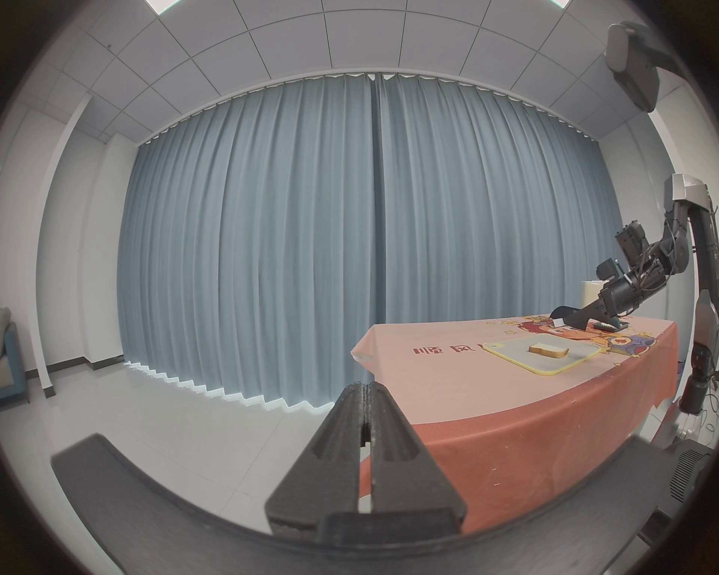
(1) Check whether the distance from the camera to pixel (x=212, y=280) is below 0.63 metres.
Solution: No
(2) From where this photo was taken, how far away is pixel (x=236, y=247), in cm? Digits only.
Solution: 127.2
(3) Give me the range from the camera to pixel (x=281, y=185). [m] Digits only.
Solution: 1.242
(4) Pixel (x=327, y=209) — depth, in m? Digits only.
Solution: 1.244
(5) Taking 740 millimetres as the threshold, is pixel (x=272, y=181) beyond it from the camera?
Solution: Yes
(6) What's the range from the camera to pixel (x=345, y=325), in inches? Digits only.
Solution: 48.6
